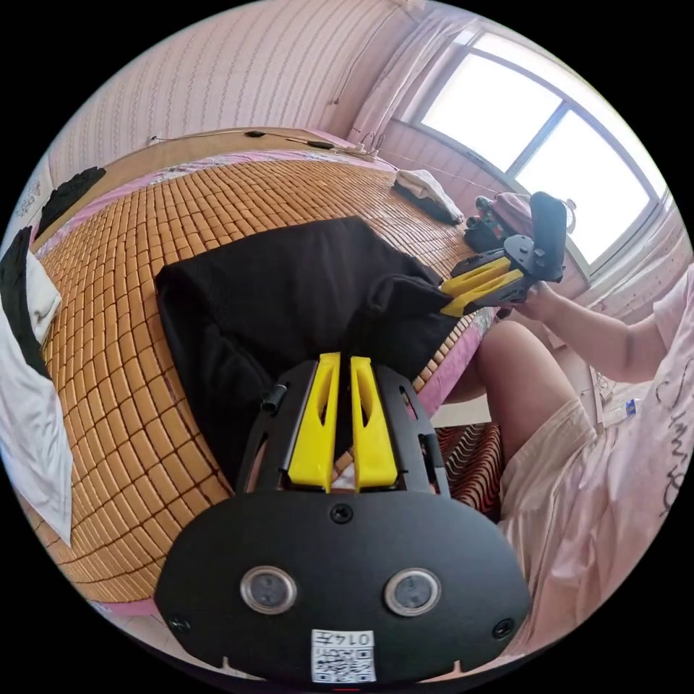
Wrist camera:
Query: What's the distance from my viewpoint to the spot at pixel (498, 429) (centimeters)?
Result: 35 cm
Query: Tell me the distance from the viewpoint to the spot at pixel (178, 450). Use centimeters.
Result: 16 cm
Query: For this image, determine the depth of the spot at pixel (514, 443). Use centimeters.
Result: 31 cm
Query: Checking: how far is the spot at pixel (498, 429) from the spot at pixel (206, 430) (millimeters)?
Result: 512 mm
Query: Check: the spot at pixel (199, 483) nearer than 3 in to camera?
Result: no
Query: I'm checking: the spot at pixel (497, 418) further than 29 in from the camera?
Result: no
